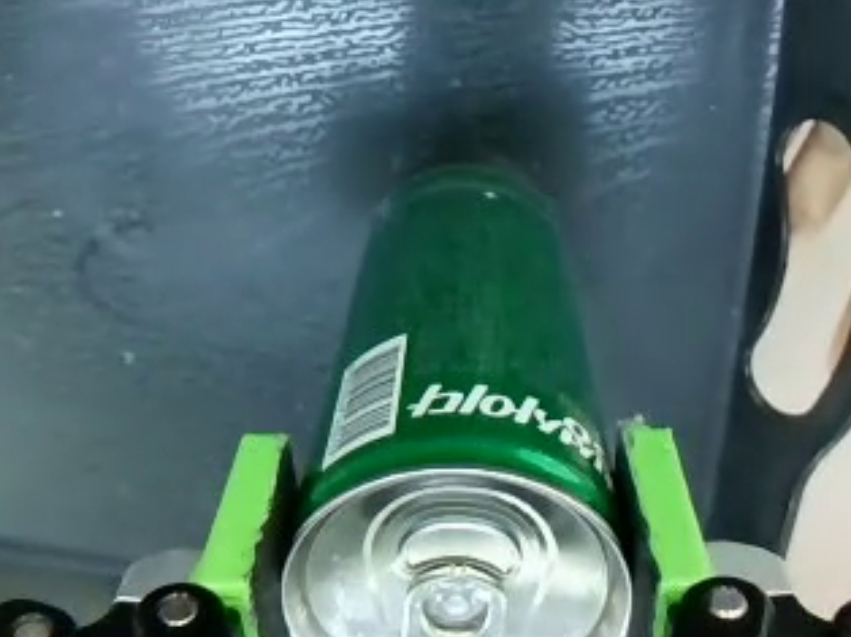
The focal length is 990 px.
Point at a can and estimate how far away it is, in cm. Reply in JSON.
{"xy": [456, 570], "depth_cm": 11.7}
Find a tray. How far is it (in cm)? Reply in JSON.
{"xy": [71, 6], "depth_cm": 28.5}
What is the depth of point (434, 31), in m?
0.285
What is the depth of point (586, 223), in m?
0.300
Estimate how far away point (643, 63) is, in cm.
28.6
